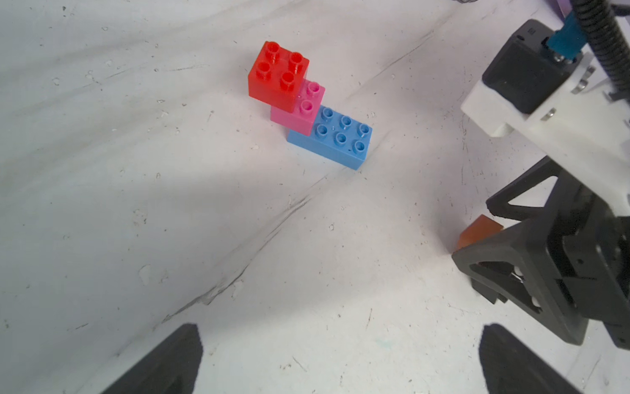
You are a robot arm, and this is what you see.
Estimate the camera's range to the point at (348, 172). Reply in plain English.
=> From the viewpoint of this photo, the point at (348, 172) is 9 inches away.
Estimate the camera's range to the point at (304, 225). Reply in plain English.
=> From the viewpoint of this photo, the point at (304, 225) is 9 inches away.
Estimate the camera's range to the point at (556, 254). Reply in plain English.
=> From the viewpoint of this photo, the point at (556, 254) is 5 inches away.
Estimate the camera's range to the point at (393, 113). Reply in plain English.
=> From the viewpoint of this photo, the point at (393, 113) is 11 inches away.
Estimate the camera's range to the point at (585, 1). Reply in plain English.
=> From the viewpoint of this photo, the point at (585, 1) is 4 inches away.
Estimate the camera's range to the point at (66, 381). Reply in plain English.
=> From the viewpoint of this photo, the point at (66, 381) is 7 inches away.
